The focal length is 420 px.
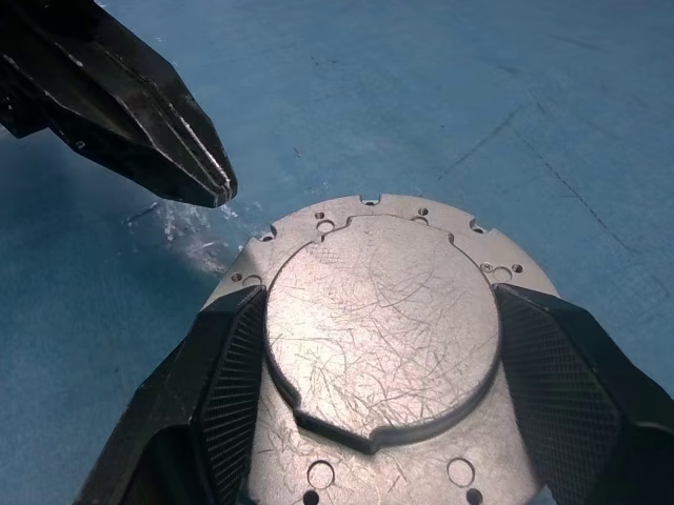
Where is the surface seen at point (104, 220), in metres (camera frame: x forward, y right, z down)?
(0.173, -0.096, -0.014)

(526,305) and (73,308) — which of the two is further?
(73,308)

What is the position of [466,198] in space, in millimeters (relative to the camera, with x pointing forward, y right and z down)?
(180, 57, -24)

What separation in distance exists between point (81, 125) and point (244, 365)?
67 millimetres

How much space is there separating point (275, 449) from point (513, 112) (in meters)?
0.203

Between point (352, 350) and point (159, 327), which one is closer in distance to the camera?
point (352, 350)

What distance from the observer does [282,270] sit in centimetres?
10.7

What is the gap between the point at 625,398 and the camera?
0.199 ft

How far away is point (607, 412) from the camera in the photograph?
0.062 m

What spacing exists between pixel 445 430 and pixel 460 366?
13 millimetres

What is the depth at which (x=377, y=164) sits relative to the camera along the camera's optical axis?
19.4cm

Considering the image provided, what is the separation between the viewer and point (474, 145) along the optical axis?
20.1 cm

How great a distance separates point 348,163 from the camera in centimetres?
19.5

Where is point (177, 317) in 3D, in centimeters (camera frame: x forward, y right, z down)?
(14.6, -5.5, 2.2)

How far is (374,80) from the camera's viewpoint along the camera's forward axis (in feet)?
0.769

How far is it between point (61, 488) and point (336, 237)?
10.3 cm

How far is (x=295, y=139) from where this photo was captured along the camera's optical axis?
20.4cm

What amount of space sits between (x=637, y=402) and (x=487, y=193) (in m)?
0.133

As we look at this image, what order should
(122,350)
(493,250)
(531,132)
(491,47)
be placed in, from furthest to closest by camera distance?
(491,47)
(531,132)
(122,350)
(493,250)

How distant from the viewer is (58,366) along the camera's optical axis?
0.444 feet

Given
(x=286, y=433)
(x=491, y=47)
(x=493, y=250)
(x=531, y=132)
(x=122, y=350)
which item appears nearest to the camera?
(x=286, y=433)

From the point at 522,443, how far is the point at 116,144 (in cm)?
11.1

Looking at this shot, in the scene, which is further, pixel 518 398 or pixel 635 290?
pixel 635 290
